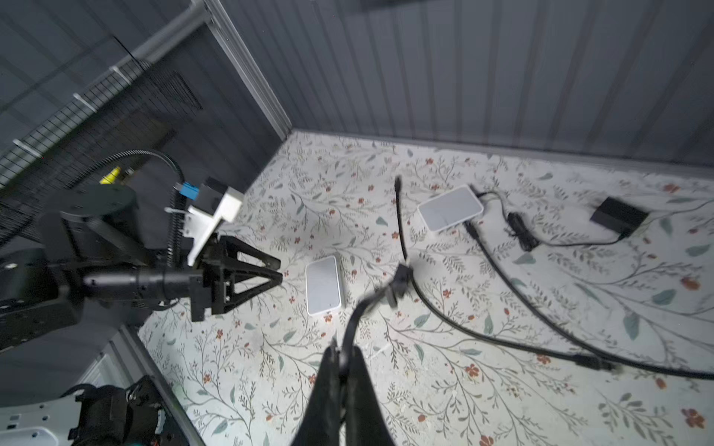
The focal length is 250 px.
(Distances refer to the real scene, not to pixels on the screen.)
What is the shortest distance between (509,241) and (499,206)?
7.1 centimetres

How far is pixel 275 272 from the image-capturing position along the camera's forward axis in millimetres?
334

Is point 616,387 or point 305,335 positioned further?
point 305,335

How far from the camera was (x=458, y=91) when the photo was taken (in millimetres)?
507

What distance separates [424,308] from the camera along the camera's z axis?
418mm

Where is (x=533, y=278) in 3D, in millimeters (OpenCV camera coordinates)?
(290, 88, 384)

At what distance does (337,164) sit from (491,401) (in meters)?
0.559

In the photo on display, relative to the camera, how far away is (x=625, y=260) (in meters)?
0.355

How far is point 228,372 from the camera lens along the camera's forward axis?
0.487m

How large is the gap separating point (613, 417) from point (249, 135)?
0.946 metres

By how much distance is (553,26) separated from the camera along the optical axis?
362 millimetres

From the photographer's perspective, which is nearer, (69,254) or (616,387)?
(69,254)

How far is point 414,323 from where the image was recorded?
412mm

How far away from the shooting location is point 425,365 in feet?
1.233

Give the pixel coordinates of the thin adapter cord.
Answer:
(359, 310)

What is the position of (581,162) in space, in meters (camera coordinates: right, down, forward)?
(0.430, -0.093, 0.452)

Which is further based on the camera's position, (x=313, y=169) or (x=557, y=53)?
(x=313, y=169)

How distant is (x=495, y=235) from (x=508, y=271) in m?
0.062
